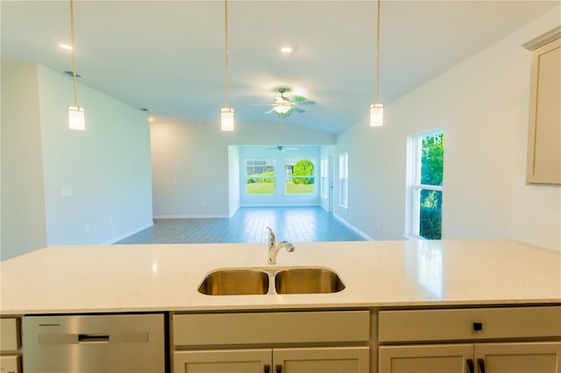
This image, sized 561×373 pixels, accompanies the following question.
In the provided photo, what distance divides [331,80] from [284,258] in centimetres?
283

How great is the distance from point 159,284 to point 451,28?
2.72m

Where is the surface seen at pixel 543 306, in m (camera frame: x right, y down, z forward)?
(1.11, 0.51, 1.12)

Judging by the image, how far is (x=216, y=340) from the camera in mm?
1091

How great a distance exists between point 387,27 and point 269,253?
6.71ft

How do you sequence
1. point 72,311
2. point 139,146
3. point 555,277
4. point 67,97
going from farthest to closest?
1. point 139,146
2. point 67,97
3. point 555,277
4. point 72,311

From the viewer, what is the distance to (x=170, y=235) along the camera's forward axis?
229 inches

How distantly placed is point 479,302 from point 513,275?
0.43 m

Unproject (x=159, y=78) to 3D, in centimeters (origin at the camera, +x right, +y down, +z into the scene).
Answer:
(-174, -157, 385)

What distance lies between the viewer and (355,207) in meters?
6.18

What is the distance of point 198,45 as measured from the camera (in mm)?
2760

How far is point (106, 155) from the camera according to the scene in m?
4.85

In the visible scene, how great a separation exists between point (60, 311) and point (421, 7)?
2723 mm

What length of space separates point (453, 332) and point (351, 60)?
106 inches

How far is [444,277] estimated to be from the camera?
1.31 m

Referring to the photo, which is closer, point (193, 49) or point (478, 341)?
point (478, 341)

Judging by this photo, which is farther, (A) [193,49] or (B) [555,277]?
(A) [193,49]

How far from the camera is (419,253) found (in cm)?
169

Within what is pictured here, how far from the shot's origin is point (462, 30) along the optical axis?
212cm

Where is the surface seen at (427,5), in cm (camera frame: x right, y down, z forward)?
(104, -128, 188)

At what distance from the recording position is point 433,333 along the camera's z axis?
1120mm

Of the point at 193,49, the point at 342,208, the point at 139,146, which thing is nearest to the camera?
the point at 193,49

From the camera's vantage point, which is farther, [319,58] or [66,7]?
[319,58]
